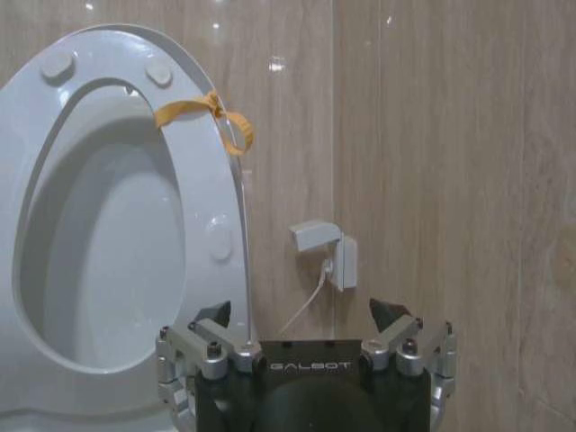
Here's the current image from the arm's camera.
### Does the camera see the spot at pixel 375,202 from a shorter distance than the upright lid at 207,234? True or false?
False.

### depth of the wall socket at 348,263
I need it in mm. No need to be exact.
749 mm.

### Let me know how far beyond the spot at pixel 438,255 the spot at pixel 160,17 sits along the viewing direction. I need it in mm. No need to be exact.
250 mm.

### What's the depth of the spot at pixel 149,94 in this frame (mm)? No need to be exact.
420 mm.

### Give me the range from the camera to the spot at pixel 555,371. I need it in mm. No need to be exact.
320 mm.

